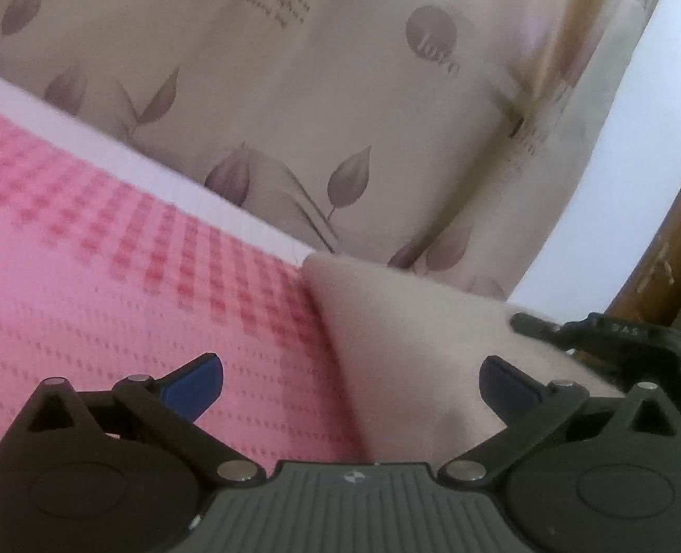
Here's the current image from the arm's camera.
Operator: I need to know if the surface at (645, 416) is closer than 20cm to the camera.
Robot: Yes
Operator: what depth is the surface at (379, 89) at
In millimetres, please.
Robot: Depth: 454mm.
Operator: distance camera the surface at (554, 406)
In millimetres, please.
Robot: Close to 79mm.
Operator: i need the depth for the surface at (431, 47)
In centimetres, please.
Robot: 43.8cm or so.
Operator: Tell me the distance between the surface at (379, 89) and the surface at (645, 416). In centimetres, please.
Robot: About 47.0cm apart.
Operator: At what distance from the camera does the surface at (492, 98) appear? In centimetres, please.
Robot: Approximately 49.5cm.
